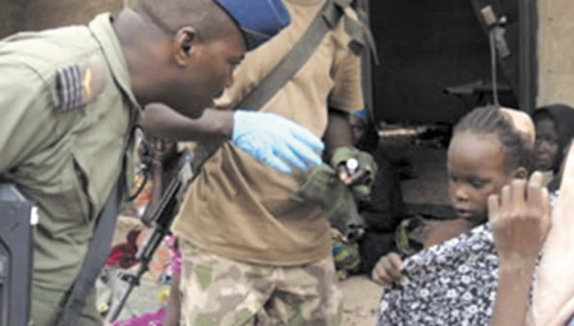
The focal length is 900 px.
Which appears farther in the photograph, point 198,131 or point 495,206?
point 198,131

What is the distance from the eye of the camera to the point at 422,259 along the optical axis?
6.99ft

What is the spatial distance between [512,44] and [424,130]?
3.94 metres

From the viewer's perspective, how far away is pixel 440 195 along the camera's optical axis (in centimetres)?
601

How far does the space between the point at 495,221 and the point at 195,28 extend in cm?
66

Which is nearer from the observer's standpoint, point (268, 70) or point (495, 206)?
point (495, 206)

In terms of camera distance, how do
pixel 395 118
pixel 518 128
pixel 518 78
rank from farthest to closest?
1. pixel 395 118
2. pixel 518 78
3. pixel 518 128

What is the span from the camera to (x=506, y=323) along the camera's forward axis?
5.36 feet

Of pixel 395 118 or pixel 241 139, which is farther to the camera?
pixel 395 118

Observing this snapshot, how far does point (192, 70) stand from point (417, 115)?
7.91 metres

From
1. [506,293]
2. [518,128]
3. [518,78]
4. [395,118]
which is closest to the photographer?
[506,293]

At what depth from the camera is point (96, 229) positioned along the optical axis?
177 cm

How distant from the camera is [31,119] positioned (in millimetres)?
1525

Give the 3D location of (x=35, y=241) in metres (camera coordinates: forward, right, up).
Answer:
(1.67, -0.46, -0.14)

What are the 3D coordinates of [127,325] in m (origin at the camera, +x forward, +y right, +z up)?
(3.99, -0.70, -0.71)

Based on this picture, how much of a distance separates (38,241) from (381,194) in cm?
338

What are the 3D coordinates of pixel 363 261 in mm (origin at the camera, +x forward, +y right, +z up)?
(4861, 412, -530)

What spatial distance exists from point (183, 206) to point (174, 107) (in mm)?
903

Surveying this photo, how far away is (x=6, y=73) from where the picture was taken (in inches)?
59.8

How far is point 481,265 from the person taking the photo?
2067mm

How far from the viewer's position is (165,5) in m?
1.68

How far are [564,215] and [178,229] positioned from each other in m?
1.28

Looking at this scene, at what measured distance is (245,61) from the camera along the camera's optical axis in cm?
245
